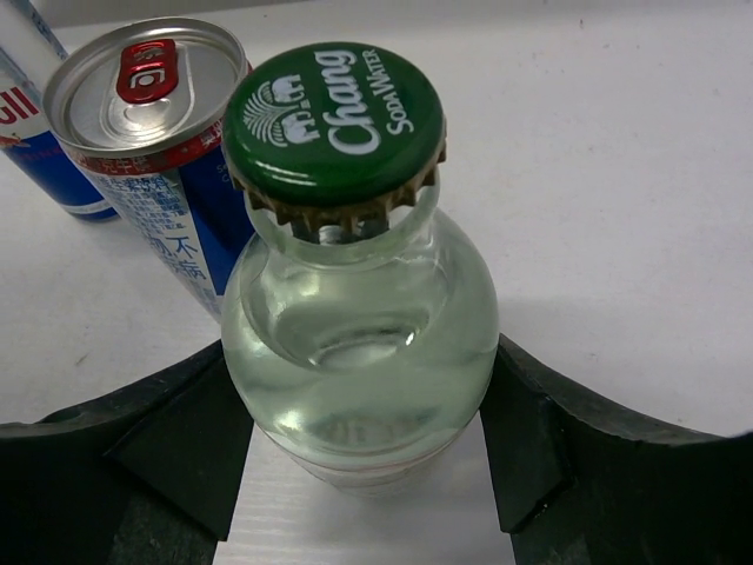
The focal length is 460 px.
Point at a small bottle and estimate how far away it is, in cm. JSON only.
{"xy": [359, 311], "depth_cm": 8.7}
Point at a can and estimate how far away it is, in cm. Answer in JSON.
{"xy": [134, 105], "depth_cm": 11.3}
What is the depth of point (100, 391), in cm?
21.7
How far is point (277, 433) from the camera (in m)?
0.099
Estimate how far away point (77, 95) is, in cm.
11.7
